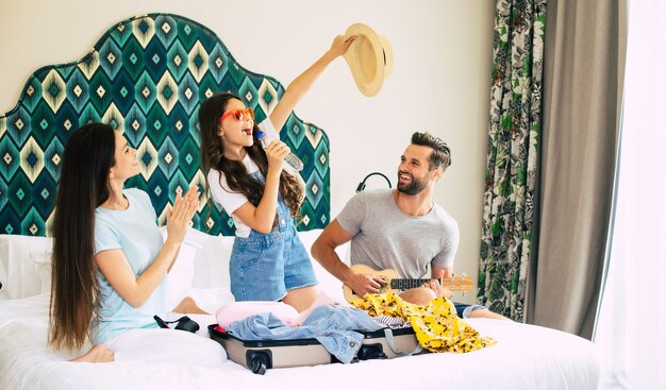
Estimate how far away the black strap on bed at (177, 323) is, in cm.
225.0
